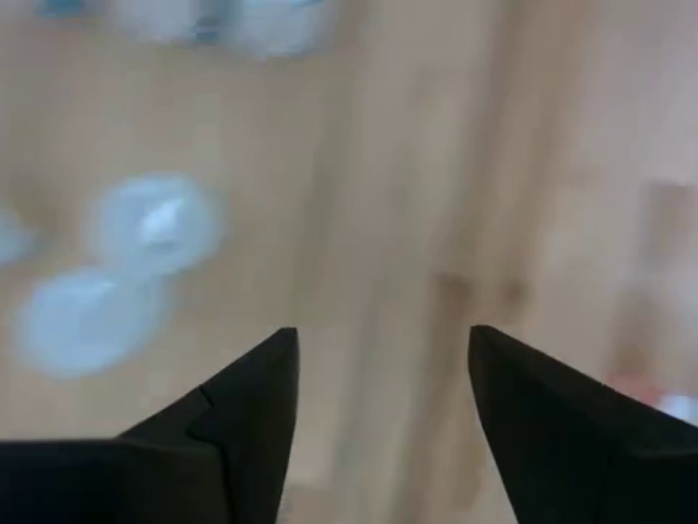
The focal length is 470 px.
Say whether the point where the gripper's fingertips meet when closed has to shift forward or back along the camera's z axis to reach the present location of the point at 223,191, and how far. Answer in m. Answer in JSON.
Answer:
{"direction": "forward", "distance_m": 0.151}

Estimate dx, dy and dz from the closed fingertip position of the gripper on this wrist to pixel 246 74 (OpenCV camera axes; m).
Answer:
(-0.060, -0.114, 0.126)

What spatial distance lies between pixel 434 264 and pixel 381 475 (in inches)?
6.91

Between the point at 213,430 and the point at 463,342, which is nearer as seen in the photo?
the point at 213,430

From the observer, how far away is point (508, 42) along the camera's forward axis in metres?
0.366

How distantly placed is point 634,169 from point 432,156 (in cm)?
17.3

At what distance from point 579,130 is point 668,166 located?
0.281 feet

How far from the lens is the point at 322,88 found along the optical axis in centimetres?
34.9

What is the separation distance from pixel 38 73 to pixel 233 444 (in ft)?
0.660

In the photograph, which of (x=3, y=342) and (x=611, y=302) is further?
(x=611, y=302)

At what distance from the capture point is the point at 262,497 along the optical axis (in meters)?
0.076

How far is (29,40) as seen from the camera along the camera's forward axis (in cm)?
18.9

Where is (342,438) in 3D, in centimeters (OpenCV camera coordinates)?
(-0.6, 14.0, 37.2)

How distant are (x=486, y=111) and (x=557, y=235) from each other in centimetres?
11.5

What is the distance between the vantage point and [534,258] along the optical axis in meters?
0.383

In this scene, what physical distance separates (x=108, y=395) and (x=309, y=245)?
16.7 cm

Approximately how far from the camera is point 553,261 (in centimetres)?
38.6

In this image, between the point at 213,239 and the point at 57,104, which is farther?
the point at 213,239

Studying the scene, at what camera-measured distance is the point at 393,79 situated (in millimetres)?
355

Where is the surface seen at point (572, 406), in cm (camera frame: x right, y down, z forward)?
(3.2, 2.1, 6.8)

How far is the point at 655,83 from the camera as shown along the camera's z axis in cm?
38.6

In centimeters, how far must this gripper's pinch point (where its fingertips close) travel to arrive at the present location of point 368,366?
26.8

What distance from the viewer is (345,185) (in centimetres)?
35.6

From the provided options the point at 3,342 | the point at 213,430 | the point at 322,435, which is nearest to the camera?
the point at 213,430

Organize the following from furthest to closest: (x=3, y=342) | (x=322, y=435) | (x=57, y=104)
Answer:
1. (x=322, y=435)
2. (x=3, y=342)
3. (x=57, y=104)

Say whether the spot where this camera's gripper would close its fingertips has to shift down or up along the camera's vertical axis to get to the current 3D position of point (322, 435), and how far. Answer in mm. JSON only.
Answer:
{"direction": "down", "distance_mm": 117}

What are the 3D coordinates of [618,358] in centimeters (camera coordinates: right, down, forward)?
(22.9, 8.2, 40.1)
